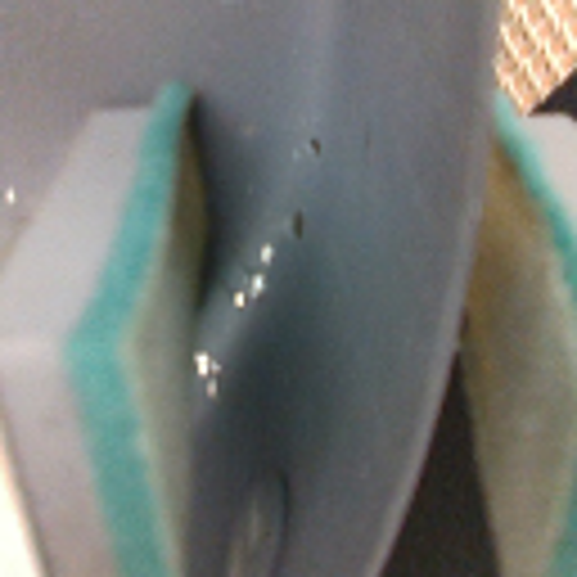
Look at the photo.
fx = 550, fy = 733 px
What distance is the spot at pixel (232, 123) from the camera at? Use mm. 59 mm.
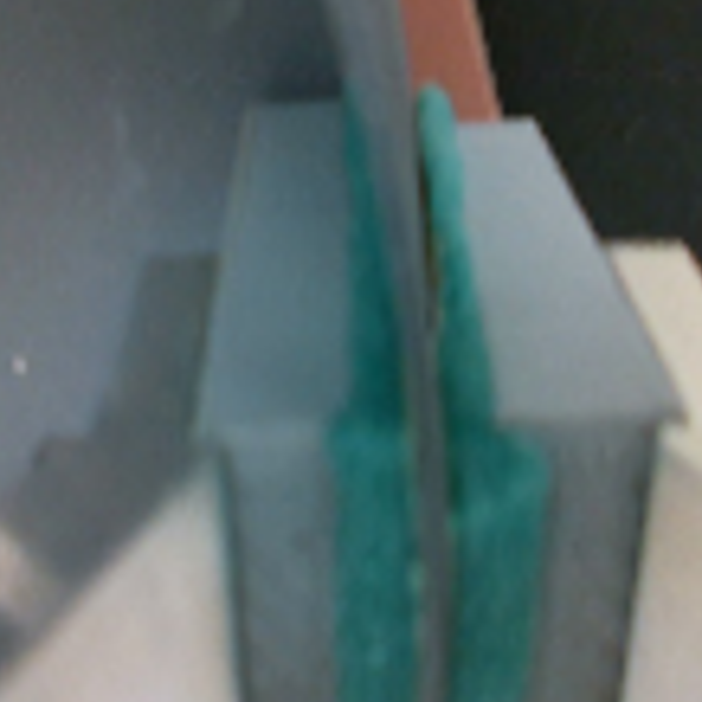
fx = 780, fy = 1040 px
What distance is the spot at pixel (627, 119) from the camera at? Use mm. 154 mm.
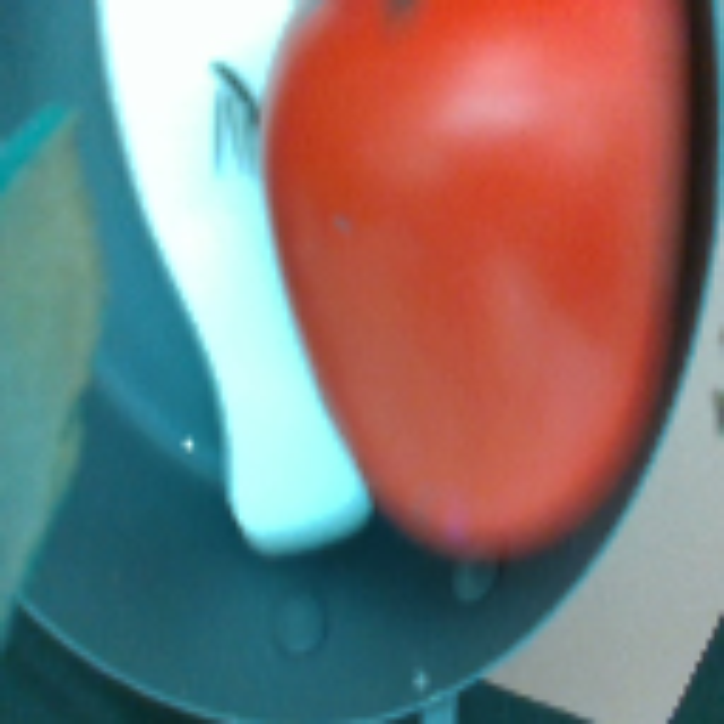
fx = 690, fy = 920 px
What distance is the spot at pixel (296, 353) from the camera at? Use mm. 158 mm.
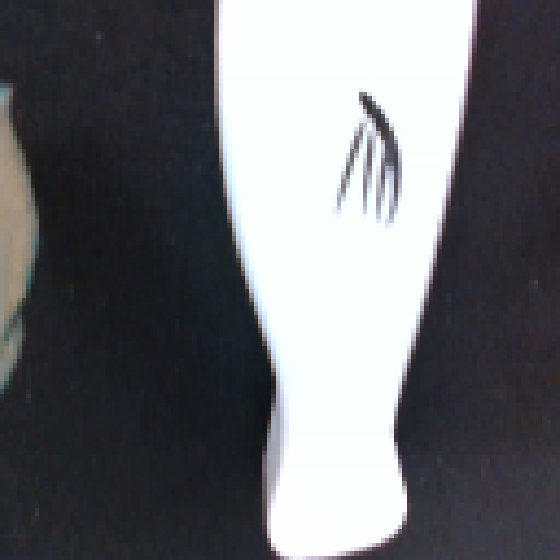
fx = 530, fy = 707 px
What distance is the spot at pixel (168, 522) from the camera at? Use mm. 108 mm.
